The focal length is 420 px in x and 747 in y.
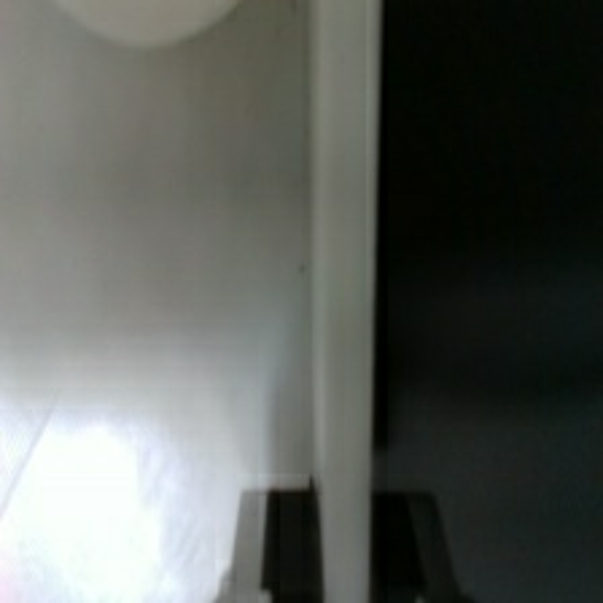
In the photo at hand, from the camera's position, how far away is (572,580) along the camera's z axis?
0.109 m

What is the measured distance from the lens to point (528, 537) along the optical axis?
105 mm
